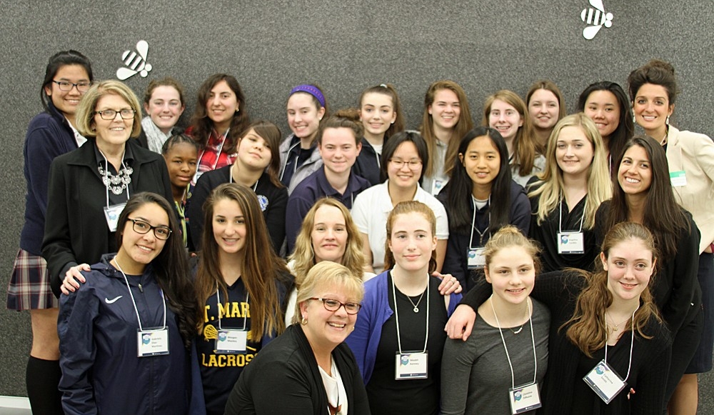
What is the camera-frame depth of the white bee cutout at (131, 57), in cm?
406.2
